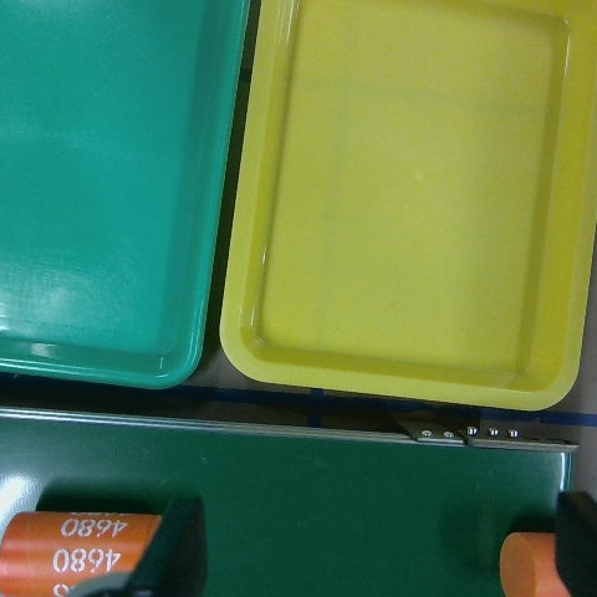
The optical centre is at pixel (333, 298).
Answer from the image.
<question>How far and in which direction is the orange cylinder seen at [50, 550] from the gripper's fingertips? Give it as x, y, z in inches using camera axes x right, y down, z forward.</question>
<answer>-6.8, 3.4, 6.7</answer>
